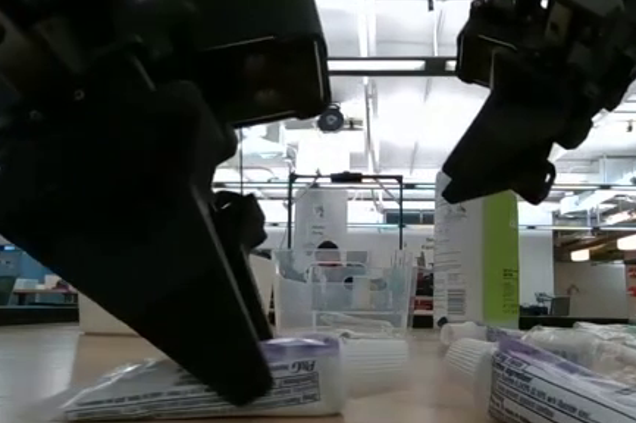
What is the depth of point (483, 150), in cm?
28.6
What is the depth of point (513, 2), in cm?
26.2
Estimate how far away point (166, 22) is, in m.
0.148
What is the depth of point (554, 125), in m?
0.282
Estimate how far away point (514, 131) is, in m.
0.282
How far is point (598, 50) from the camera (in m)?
0.239
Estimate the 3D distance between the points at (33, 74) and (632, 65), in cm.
32.2
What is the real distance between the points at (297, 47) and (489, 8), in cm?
20.6
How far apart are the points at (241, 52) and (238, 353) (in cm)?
9.7
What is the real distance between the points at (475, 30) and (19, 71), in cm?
29.0
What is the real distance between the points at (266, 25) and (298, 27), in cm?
1.0
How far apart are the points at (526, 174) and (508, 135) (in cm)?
5.2
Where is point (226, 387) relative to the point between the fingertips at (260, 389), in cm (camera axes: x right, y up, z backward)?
-0.5, 0.6, 1.8
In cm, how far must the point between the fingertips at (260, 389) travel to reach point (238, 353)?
2.3
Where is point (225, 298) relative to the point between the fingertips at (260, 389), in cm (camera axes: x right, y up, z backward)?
-0.6, 2.9, 1.7
